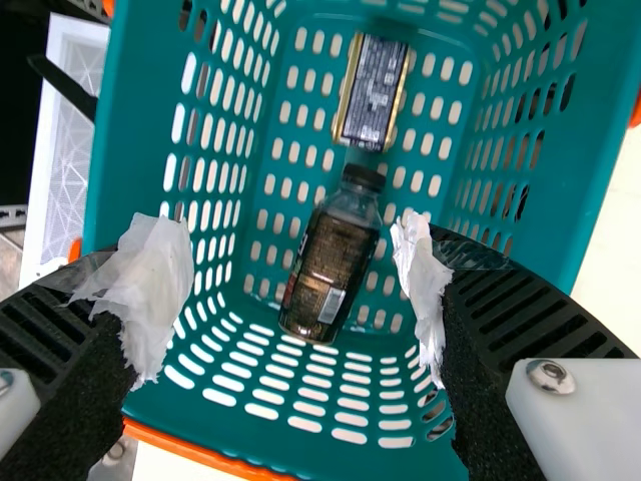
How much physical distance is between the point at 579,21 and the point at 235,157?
26.6 centimetres

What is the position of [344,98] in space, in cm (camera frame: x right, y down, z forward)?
(2.0, -11.8, 33.9)

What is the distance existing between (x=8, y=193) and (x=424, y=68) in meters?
0.824

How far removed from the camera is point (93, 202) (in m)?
0.219

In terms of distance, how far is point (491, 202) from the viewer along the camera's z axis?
289 millimetres

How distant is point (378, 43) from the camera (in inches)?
13.05

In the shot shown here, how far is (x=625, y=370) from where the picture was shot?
0.067 metres

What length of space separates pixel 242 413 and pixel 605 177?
0.890 feet

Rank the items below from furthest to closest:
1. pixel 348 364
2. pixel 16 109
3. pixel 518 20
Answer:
pixel 16 109, pixel 348 364, pixel 518 20

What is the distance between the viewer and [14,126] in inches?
30.86

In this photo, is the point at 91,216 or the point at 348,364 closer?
the point at 91,216

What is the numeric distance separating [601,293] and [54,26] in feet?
2.568

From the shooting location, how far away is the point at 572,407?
0.062 meters

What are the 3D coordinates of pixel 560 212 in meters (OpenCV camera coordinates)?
(0.127, -0.011, 0.206)

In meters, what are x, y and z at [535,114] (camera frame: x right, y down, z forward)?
(0.141, -0.078, 0.254)

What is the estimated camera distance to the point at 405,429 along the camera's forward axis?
0.963 feet

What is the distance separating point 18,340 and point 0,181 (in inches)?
35.28

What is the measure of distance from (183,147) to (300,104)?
0.156 m

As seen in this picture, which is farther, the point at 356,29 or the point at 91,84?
the point at 91,84

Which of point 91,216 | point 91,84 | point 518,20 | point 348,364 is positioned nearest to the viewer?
point 91,216

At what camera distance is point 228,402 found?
0.964ft

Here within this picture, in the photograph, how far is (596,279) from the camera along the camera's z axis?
33.7 cm

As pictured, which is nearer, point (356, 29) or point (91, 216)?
point (91, 216)
